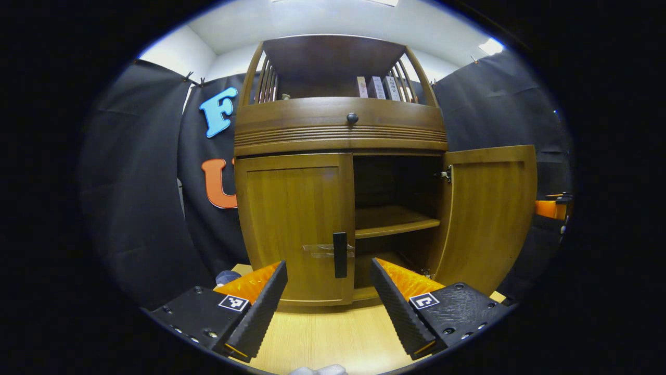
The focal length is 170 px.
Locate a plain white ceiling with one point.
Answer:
(322, 21)

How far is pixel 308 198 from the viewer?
1.180ft

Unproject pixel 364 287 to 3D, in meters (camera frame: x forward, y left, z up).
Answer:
(0.491, -0.120, -0.393)

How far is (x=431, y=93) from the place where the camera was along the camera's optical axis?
13.88 inches

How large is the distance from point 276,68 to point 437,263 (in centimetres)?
107.7

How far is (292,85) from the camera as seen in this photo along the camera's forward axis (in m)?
0.672

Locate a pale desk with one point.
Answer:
(333, 333)

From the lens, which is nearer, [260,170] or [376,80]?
[260,170]

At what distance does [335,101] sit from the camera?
0.340 metres

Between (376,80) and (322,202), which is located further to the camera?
(376,80)

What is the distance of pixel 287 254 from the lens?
0.374m

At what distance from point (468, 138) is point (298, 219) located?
1129 mm

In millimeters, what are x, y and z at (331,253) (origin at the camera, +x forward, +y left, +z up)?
(381, -1, -176)

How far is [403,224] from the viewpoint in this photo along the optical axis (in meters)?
0.427

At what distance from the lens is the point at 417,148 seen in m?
0.364

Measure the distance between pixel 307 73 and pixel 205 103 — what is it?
2.156 ft

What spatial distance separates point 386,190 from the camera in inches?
30.21

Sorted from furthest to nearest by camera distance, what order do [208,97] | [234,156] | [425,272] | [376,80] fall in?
1. [208,97]
2. [376,80]
3. [425,272]
4. [234,156]

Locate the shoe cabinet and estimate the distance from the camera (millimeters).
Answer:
(341, 130), 345 millimeters

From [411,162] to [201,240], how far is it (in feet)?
3.895
